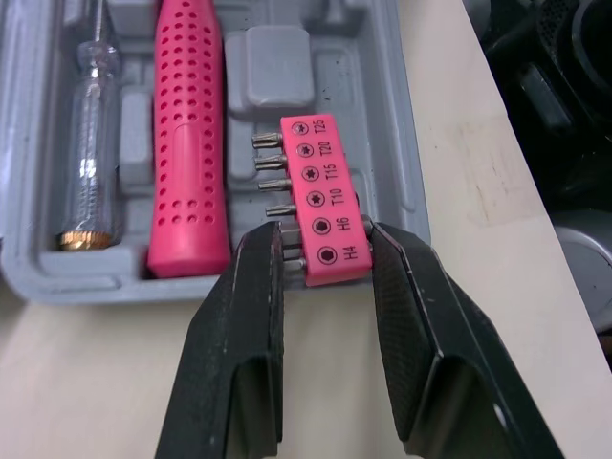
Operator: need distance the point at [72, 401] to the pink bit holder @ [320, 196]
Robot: Straight line: 93 millimeters.
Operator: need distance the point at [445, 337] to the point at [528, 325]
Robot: Straight line: 83 millimeters.
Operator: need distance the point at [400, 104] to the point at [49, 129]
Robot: Straight line: 105 millimeters.
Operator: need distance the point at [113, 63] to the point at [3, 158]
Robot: Straight line: 45 millimeters.
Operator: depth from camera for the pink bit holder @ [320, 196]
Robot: The camera is 99 millimeters from the pink bit holder @ [320, 196].
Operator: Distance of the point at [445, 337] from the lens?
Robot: I'd say 58 millimeters.
